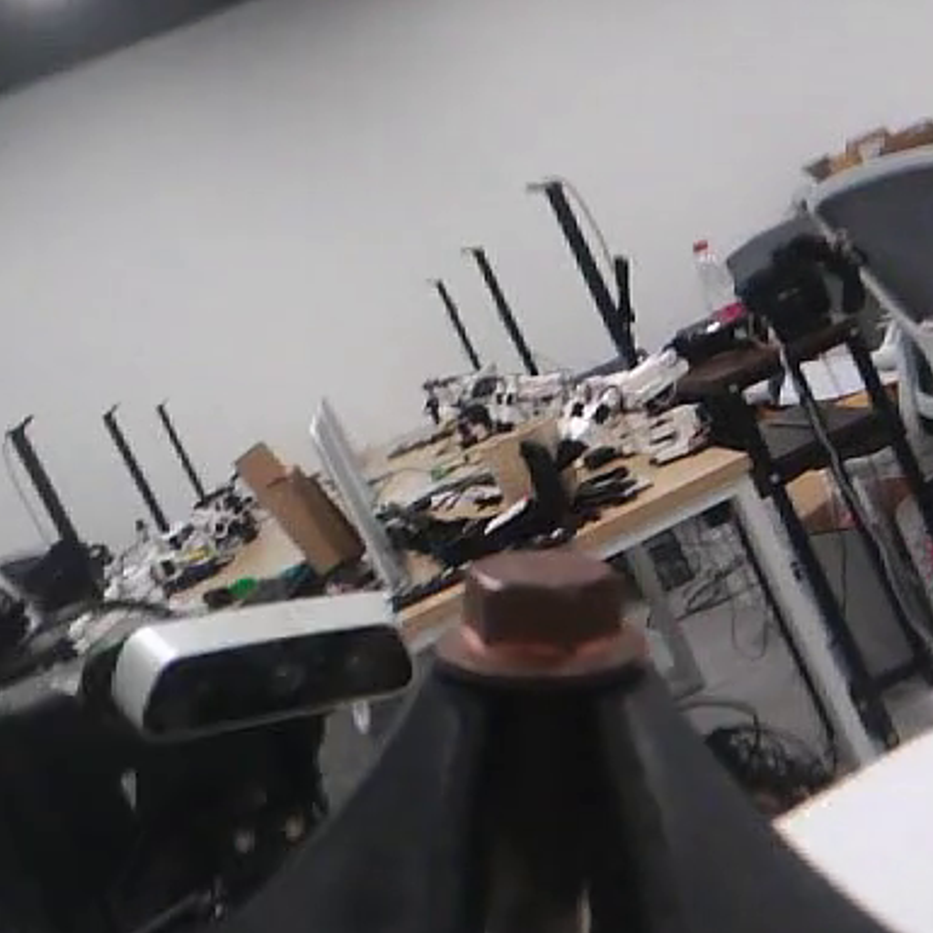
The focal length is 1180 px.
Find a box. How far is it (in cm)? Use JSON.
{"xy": [292, 498], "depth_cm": 225.4}
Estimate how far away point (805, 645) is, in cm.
201.5
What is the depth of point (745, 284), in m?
2.129
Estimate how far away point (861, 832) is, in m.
0.730
